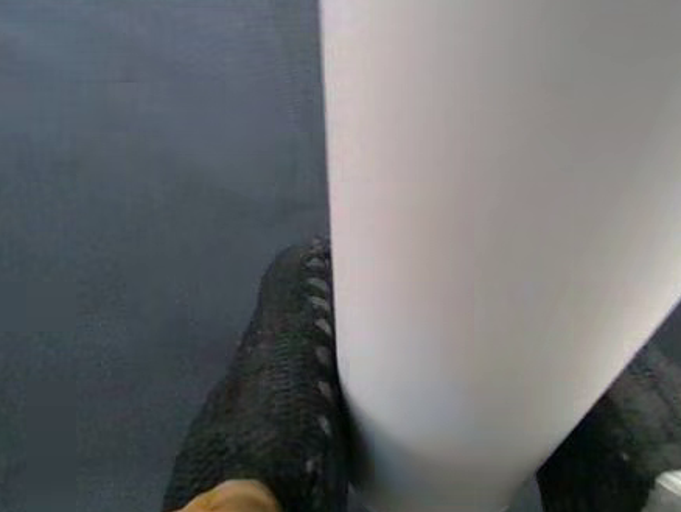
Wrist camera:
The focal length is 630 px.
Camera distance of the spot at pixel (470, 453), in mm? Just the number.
62
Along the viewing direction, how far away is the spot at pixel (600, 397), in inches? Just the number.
2.5
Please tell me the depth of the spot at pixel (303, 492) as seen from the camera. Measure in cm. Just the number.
5.7
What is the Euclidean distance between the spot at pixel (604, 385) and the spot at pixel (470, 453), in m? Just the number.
0.015
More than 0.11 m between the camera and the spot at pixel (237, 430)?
No
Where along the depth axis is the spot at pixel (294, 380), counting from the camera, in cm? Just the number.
6.3
